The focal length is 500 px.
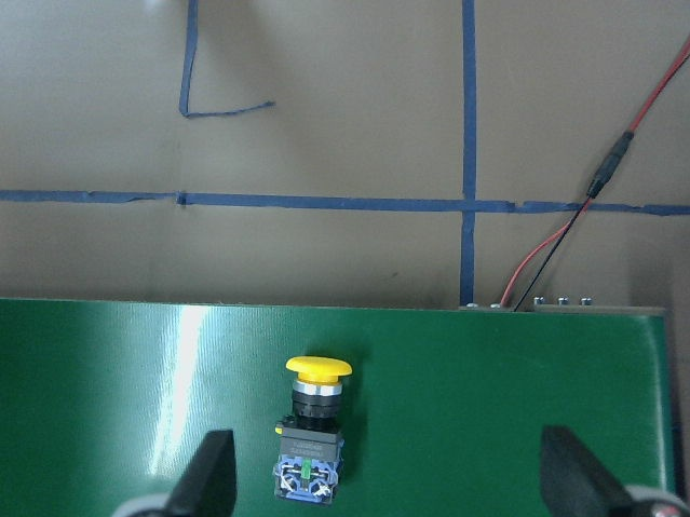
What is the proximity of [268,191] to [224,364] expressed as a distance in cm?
15.2

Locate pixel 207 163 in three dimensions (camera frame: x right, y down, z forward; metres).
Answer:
(-0.115, -0.080, 0.421)

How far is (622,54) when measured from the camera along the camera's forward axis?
397 mm

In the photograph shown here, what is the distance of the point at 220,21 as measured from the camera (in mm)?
440

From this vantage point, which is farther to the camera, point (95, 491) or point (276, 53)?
point (276, 53)

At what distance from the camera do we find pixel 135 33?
1.466 feet

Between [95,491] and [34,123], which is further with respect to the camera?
[34,123]

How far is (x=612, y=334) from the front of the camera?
30.0cm

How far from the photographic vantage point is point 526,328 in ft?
1.003

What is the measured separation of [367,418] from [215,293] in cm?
16.6

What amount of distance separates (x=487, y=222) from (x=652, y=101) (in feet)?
0.525

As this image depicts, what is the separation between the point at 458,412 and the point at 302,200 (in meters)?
0.203

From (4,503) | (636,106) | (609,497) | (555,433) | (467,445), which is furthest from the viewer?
(636,106)

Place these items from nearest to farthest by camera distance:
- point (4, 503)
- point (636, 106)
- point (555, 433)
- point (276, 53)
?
1. point (555, 433)
2. point (4, 503)
3. point (636, 106)
4. point (276, 53)

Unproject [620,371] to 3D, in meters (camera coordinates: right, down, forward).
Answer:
(0.164, 0.068, 0.297)

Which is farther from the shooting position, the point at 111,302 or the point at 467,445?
the point at 111,302

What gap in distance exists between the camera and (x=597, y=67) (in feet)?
1.305

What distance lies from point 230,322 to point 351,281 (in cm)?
10.6

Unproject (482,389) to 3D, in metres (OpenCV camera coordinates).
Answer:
(0.083, 0.079, 0.304)

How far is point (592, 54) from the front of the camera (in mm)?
400

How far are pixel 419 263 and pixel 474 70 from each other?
165 mm

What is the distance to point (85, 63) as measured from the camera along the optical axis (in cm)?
44.7

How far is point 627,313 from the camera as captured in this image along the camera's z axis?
30.2 centimetres
